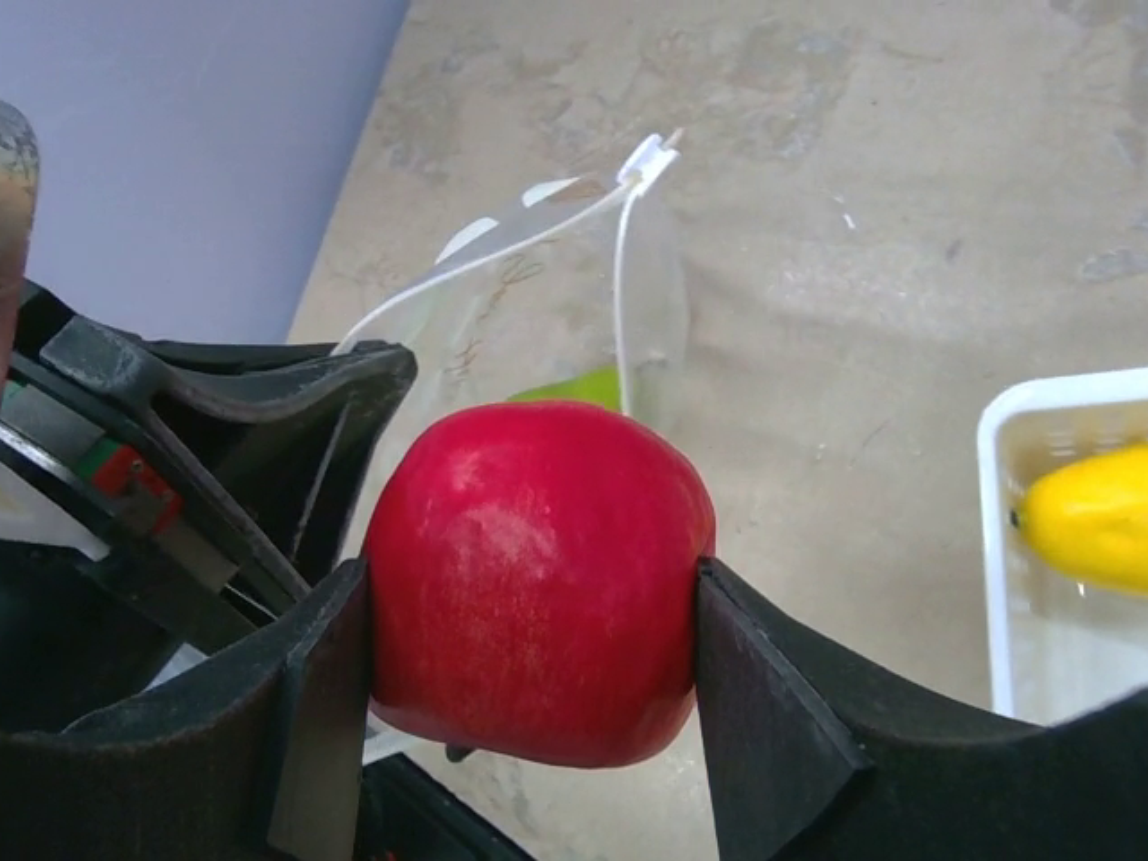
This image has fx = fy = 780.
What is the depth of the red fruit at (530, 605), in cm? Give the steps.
True size ≈ 5.8 cm
Opposite edges: (511, 753), (558, 403)
Apparent size = √((558 − 511)² + (753 − 403)²) = 353 px
Distance from the camera = focal length × true size ÷ apparent size = 780 × 5.8 ÷ 353 = 12.8 cm
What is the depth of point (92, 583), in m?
0.143
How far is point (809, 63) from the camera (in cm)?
42.5
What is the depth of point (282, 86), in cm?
61.6
